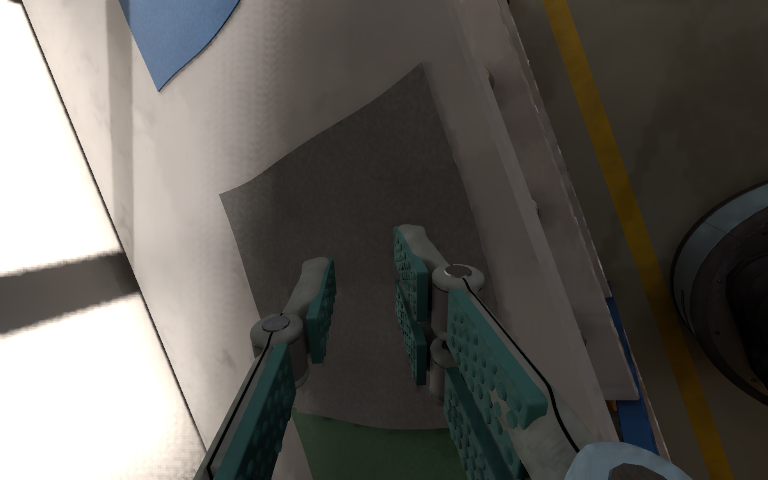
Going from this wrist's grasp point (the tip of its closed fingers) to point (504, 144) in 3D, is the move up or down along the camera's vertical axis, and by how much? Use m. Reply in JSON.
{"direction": "up", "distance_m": 0.067}

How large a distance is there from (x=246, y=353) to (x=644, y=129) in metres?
1.050

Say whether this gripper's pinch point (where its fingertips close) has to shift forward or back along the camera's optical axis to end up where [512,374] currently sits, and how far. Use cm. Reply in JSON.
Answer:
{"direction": "back", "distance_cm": 7.4}

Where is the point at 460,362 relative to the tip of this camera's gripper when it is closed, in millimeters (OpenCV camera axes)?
(26, 9, -50)

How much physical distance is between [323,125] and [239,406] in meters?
0.168

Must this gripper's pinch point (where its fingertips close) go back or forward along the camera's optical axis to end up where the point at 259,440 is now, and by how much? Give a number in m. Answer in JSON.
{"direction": "back", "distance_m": 0.067}

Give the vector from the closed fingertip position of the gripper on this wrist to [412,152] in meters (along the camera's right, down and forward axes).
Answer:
(0.023, -0.068, 0.040)

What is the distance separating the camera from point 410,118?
16.5cm

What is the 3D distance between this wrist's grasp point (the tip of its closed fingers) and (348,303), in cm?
9.4

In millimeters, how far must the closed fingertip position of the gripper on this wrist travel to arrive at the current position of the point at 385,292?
73

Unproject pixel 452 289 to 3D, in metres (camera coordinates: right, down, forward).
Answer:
(0.018, 0.013, 0.084)

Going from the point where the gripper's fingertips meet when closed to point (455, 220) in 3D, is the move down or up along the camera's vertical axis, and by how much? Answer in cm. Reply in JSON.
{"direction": "up", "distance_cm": 3.2}

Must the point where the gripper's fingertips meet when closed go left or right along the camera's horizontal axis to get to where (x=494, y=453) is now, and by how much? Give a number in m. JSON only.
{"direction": "right", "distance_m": 0.031}

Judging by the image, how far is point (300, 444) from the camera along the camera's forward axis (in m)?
0.289

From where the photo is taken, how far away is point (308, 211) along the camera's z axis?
217 millimetres

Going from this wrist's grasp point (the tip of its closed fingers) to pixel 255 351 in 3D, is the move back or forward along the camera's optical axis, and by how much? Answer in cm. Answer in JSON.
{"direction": "back", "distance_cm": 4.0}

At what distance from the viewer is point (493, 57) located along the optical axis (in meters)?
0.475

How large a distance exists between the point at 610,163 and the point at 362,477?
0.989 m

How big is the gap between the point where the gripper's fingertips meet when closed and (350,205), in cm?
8.3

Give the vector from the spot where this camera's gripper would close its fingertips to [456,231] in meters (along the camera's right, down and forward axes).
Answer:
(0.046, -0.026, 0.038)
